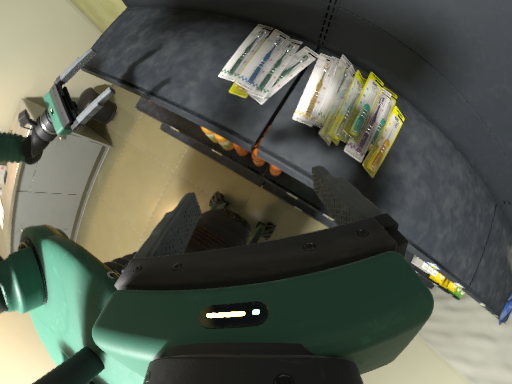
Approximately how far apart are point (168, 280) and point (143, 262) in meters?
0.022

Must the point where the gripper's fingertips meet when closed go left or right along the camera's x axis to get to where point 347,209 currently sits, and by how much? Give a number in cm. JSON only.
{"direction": "right", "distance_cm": 5.3}

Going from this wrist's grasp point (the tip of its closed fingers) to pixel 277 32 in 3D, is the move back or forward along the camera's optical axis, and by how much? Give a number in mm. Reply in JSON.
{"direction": "forward", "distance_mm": 254}

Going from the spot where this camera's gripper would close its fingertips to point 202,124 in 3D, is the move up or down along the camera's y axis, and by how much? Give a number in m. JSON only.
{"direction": "up", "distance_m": 0.169}

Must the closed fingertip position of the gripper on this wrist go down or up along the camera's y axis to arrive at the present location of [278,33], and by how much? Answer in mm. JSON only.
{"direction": "up", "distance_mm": 443}

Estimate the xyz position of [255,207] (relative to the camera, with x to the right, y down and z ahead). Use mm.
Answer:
(-4, 109, 1414)

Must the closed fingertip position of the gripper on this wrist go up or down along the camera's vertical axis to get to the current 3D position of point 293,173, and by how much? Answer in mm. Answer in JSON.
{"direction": "up", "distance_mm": 41}

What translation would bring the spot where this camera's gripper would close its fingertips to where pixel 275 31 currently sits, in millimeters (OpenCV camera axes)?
(56, -449, 252)

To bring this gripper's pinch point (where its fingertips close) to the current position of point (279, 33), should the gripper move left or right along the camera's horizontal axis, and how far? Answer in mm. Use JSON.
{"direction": "right", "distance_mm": 68}

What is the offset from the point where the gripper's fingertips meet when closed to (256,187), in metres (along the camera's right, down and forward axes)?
(0.005, -0.031, 1.235)

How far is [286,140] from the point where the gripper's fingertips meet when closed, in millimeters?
286

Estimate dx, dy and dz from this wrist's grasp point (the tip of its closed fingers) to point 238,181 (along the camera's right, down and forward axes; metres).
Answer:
(-0.123, -0.074, 1.246)

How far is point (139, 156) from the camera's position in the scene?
1.495 metres

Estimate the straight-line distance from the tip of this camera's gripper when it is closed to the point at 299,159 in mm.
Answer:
276

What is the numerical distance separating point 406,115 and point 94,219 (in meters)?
2.306

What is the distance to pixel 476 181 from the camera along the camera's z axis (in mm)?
392

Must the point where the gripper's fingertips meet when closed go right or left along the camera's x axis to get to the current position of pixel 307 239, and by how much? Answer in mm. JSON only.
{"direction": "right", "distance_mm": 21}

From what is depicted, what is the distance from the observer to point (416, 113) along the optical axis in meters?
0.420

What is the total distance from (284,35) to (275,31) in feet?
0.092

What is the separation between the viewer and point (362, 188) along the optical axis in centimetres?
42.2
